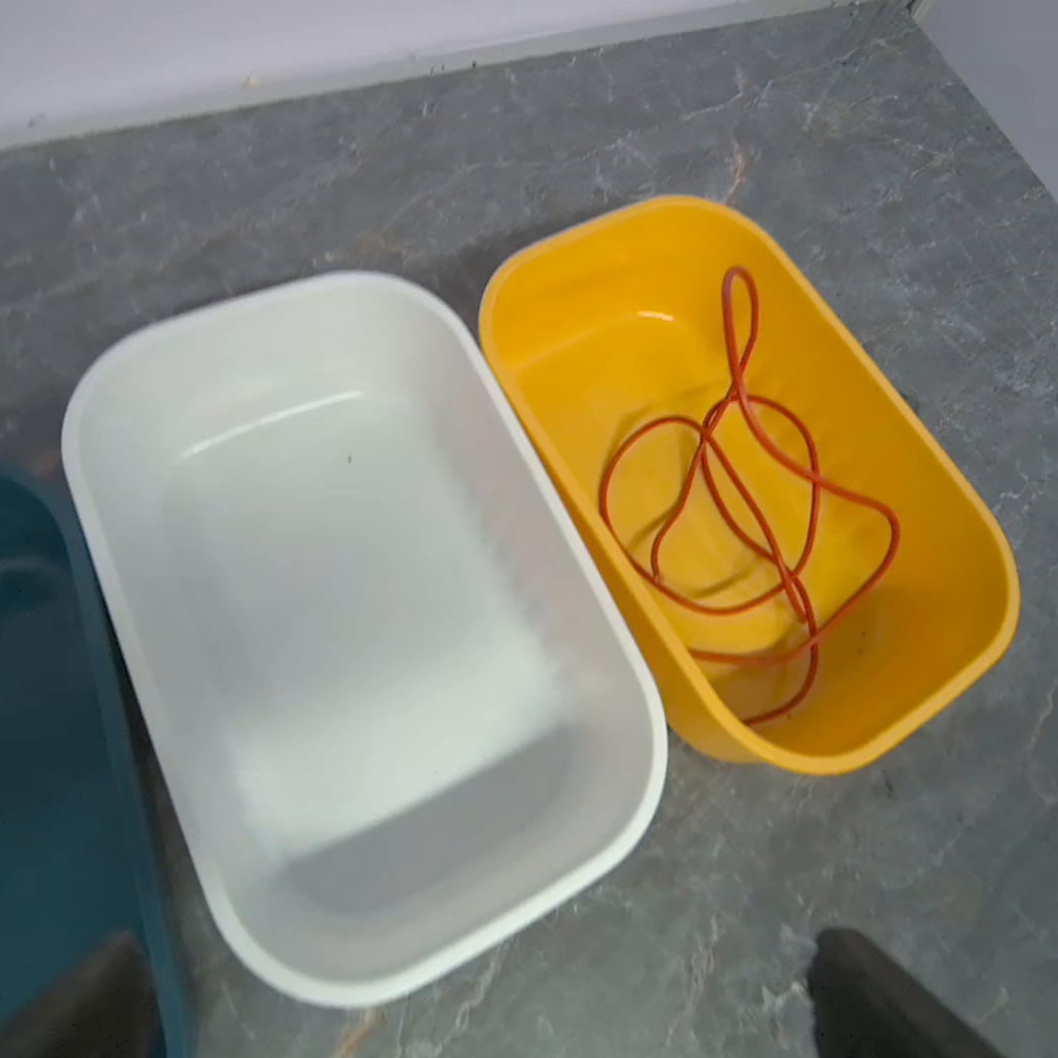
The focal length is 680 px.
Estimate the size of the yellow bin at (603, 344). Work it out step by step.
Real size ≈ 24.8 cm
Edge pixels: (626, 208), (894, 743)
Apparent size = √((894 − 626)² + (743 − 208)²) = 598 px
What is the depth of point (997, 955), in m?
0.299
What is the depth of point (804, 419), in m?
0.345
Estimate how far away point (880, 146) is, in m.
0.465
